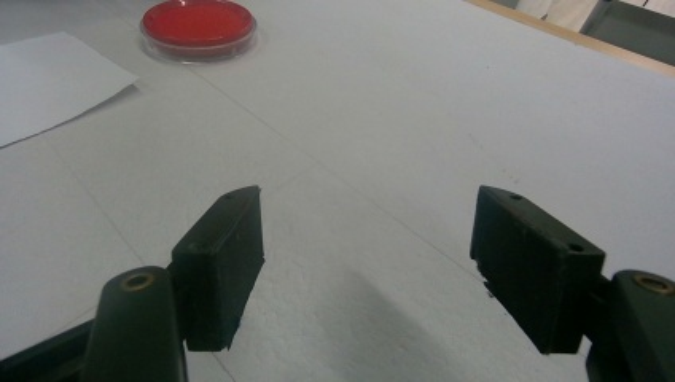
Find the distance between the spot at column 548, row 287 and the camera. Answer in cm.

6.9

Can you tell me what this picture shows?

A dark two-jawed gripper is held open over a pale, mostly bare surface, with a round red item and a white sheet towards the back left.

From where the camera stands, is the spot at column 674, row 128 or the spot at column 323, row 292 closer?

spot at column 323, row 292

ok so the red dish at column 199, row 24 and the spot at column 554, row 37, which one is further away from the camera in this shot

spot at column 554, row 37

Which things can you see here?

Gripper jaws, a round red item, a white sheet, a pale surface

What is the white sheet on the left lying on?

The pale work surface

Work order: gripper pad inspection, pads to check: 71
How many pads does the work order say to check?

The work order says to check 71 pads.

